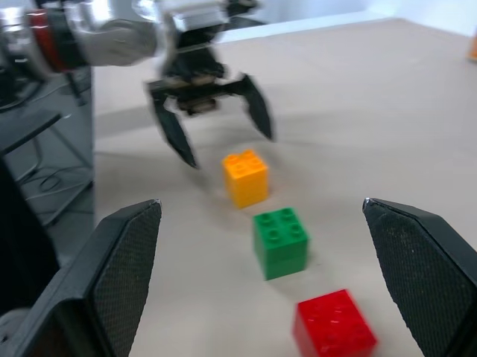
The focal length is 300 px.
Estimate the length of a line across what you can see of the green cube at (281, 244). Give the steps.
Real span ≈ 4.5 cm
Edges: (272, 212), (289, 273)
Span in pixels = √((289 − 272)² + (273 − 212)²) = 63 px
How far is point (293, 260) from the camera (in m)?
0.195
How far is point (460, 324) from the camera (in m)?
0.060
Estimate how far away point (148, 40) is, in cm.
27.2
